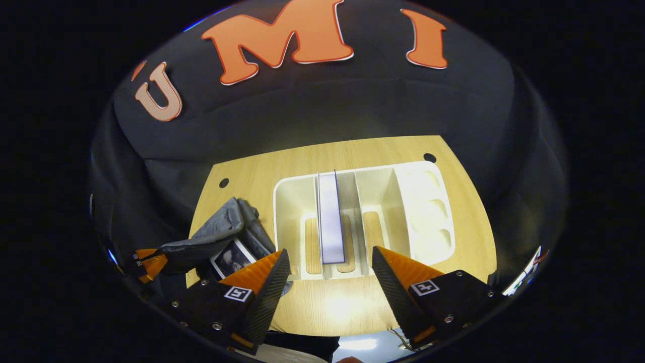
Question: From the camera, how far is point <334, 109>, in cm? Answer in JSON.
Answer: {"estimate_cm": 45.7}

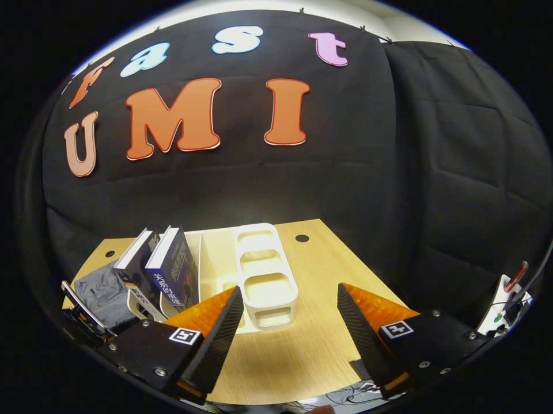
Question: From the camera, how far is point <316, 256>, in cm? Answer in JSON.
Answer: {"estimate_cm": 58.8}

